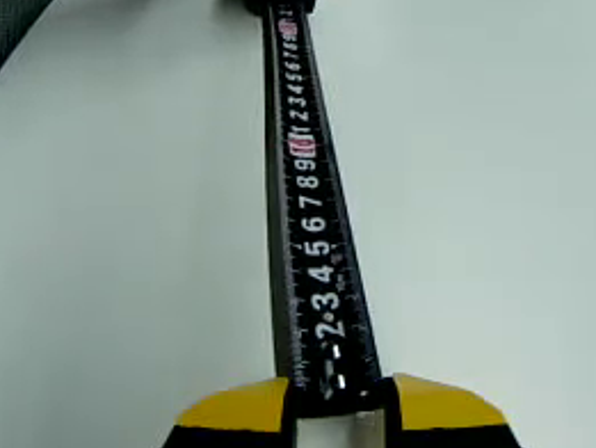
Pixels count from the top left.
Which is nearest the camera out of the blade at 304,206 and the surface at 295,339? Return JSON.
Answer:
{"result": "surface at 295,339"}
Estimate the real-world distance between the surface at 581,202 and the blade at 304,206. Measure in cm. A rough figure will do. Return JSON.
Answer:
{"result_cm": 11}
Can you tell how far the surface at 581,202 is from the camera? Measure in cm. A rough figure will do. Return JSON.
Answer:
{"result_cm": 17}
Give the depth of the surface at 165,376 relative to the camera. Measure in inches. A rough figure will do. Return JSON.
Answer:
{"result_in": 6}
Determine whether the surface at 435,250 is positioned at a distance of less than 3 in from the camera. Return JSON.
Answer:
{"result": false}
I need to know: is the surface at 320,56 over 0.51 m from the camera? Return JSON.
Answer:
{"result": false}
